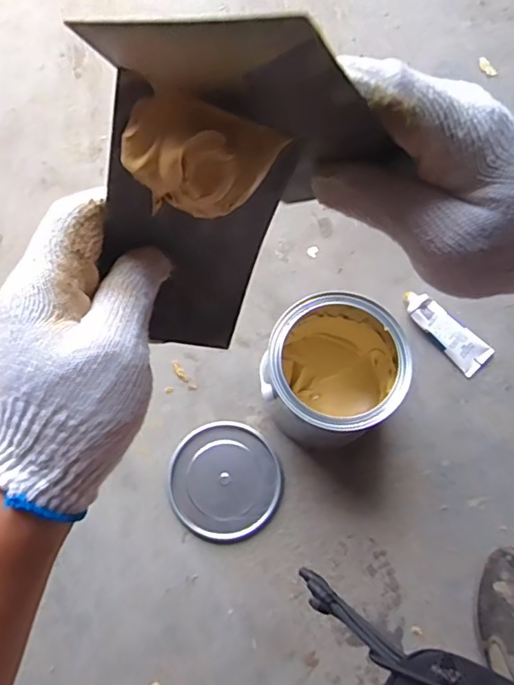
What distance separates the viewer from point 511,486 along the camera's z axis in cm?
69.3

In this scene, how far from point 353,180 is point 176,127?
3.04 inches

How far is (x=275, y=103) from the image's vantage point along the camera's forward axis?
0.621 ft

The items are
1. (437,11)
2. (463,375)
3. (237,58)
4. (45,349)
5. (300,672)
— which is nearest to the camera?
(237,58)

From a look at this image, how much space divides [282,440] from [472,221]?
523 millimetres

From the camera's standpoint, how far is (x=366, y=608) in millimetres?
639

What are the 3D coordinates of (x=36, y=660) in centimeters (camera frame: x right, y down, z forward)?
(-25.2, 36.3, 61.1)

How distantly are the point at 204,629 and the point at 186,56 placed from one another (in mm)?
637

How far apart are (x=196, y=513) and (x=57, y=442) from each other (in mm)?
492

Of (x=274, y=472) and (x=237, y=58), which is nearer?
(x=237, y=58)

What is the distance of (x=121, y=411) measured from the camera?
221mm

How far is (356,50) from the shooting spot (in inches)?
36.46

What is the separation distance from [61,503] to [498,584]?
0.579 meters

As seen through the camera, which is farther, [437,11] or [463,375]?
[437,11]

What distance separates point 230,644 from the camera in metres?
0.633

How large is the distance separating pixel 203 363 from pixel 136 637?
13.39 inches

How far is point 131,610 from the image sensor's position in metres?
0.635

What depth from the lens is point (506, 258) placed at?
0.220 m

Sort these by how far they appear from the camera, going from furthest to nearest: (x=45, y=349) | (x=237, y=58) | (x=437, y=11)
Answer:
(x=437, y=11) > (x=45, y=349) > (x=237, y=58)

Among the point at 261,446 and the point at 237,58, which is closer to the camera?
the point at 237,58

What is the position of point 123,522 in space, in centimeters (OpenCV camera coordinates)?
(-16.5, 22.3, 66.2)

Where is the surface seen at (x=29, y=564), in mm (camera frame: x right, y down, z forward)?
(-98, 95, 230)

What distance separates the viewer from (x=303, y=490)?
685 mm
